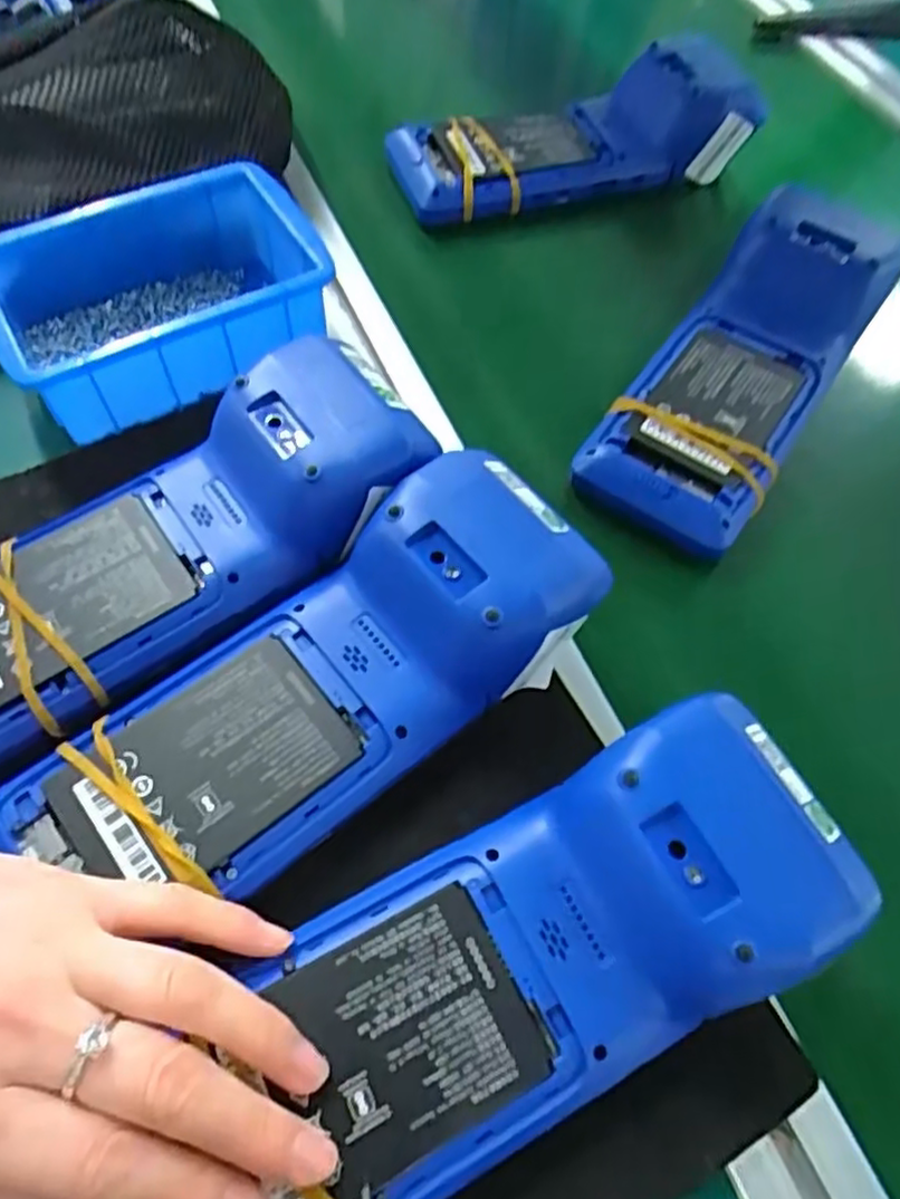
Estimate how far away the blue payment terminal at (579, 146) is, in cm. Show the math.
Opposite edges: (409, 205), (756, 88)
Actual span: about 23.6 cm
Apparent span = sqrt((756 - 409)^2 + (205 - 88)^2) = 366 px
Focal length: about 750 px
Distance = focal length * actual span / apparent span = 750 * 23.6 / 366 = 48.4 cm
